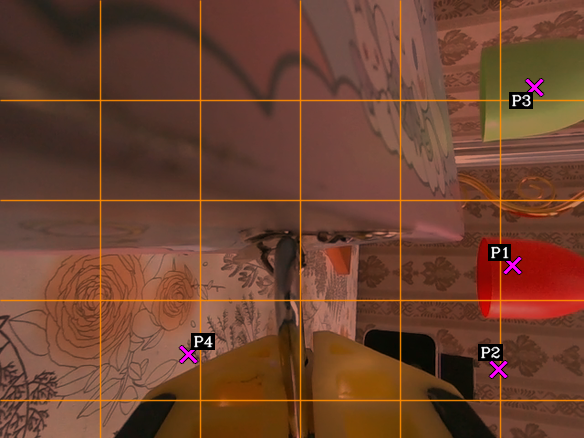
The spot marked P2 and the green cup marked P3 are 53.7cm apart.
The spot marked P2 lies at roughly 62.8cm from the camera.
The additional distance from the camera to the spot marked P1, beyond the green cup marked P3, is 5.5cm.
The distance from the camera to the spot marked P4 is 16.8cm.
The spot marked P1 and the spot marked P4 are 31.2cm apart.
